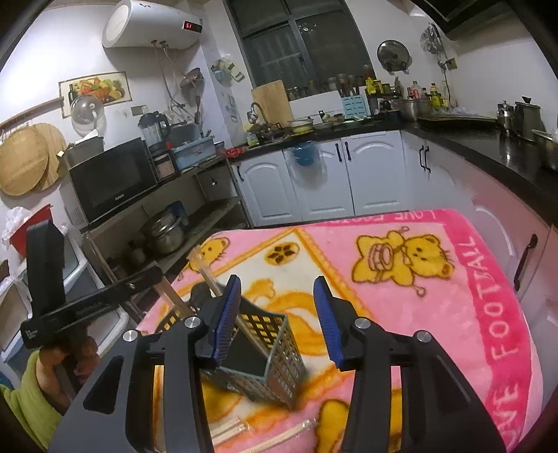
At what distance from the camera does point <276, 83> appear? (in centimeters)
163 cm

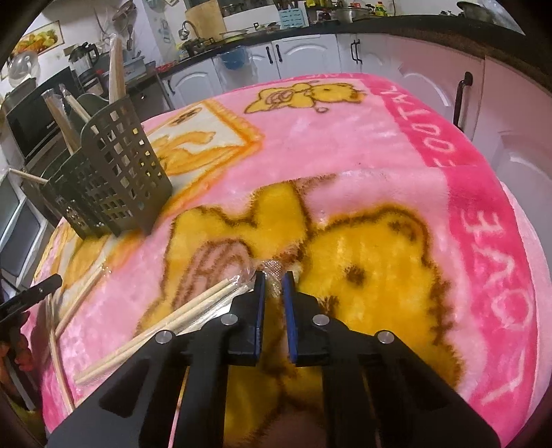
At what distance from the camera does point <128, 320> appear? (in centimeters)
12 cm

